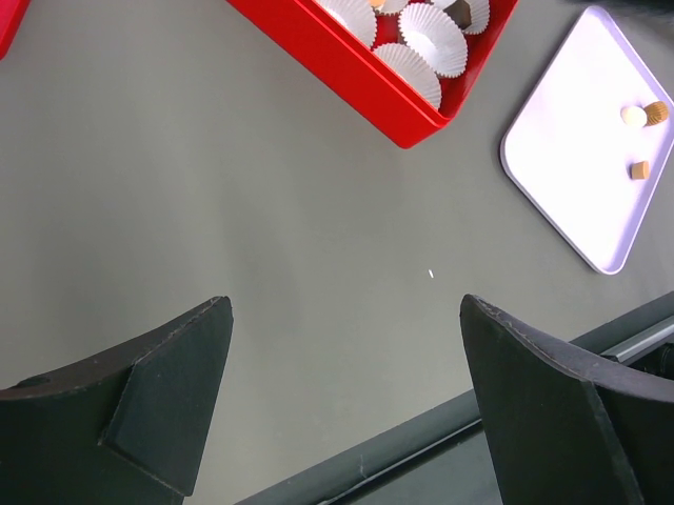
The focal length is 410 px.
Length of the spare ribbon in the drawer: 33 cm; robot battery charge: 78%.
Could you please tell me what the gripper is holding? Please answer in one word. Nothing
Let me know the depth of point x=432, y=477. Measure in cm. 36.2 centimetres
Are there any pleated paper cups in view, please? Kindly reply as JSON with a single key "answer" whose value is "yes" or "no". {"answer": "yes"}
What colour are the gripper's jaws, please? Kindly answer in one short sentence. The gripper's jaws are black.
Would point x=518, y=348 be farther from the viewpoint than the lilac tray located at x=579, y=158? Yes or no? no
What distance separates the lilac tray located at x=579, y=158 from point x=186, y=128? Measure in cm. 44.5 centimetres
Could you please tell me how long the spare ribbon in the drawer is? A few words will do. 33 cm long
